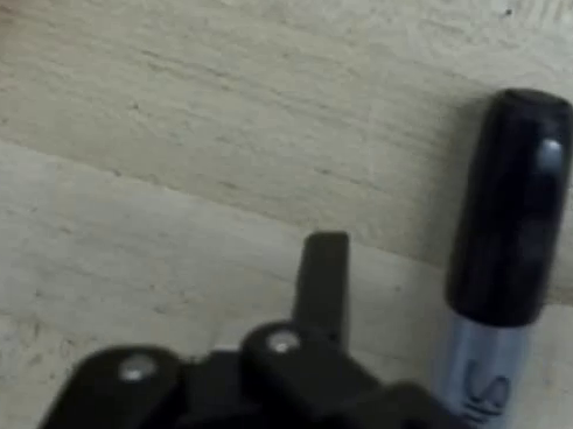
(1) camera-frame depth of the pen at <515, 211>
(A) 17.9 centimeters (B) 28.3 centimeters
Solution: A
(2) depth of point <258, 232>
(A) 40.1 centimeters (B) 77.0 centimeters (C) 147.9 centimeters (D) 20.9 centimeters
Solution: D
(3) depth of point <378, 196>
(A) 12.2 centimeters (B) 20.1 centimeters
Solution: B
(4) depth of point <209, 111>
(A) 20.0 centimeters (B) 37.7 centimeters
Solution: A
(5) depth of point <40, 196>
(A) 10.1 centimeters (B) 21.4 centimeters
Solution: B
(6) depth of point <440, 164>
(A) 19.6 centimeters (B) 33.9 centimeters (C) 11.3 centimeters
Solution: A
